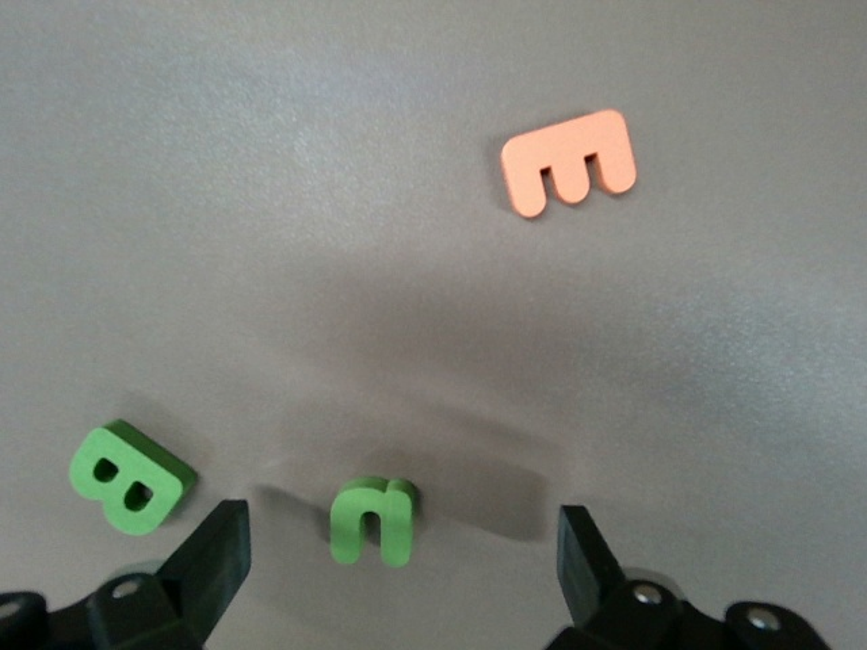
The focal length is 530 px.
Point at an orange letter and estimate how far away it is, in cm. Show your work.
Location: (558, 148)
Endpoints: (505, 181), (630, 146)
Size in pixels = sqrt((630 - 505)^2 + (181 - 146)^2) = 130 px
Real size: about 3.3 cm
Depth = focal length * real size / size in pixels = 530 * 3.3 / 130 = 13.5 cm
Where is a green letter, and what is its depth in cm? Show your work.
Location: (389, 500)
Endpoints: (330, 518), (413, 524)
Size in pixels = sqrt((413 - 330)^2 + (524 - 518)^2) = 83 px
Real size: about 2.4 cm
Depth = focal length * real size / size in pixels = 530 * 2.4 / 83 = 15.3 cm
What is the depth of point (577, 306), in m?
0.146
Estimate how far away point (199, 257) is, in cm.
14.7
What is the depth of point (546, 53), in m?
0.136
